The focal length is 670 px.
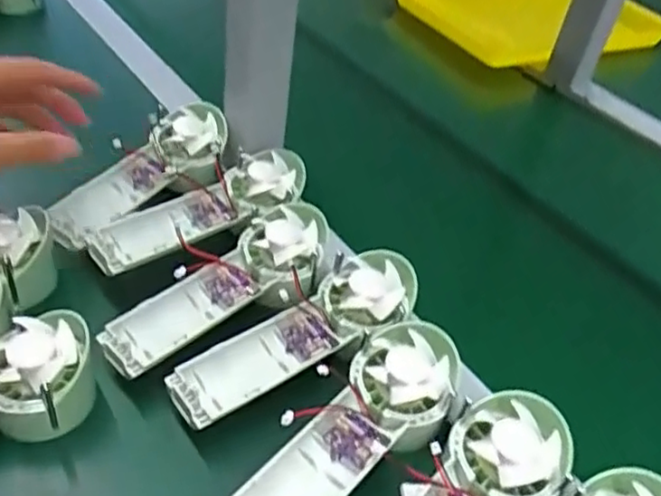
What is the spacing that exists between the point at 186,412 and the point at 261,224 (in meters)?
0.157

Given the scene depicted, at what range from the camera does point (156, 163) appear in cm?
54.5

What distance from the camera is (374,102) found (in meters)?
0.660

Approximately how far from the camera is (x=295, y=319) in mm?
440

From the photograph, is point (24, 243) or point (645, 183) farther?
point (645, 183)

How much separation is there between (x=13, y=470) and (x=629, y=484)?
0.345 meters

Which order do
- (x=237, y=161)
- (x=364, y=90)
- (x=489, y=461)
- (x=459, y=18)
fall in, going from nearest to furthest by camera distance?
(x=489, y=461) → (x=237, y=161) → (x=364, y=90) → (x=459, y=18)

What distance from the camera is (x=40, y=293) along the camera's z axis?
1.466 feet

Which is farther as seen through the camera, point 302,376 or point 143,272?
point 143,272

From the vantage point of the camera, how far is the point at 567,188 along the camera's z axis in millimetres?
846

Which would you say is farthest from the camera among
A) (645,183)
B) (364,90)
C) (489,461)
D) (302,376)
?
(645,183)

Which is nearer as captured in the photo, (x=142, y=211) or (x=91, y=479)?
(x=91, y=479)

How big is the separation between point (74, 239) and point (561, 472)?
35.0cm

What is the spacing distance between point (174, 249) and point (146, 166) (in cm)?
10.5

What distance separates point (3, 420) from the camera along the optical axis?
1.196 feet

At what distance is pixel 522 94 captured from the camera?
2.754 ft

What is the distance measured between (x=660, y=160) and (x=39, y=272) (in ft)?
2.319

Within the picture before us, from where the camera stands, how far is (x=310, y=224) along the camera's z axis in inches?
18.88

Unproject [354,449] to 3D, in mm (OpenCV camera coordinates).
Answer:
(13, 113, 377)

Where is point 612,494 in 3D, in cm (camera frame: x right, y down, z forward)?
(15.1, 13.2, 36.7)

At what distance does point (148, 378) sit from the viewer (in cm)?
40.2

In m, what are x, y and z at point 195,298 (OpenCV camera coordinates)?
(-0.093, 0.035, 0.454)

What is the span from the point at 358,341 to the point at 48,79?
0.282 meters
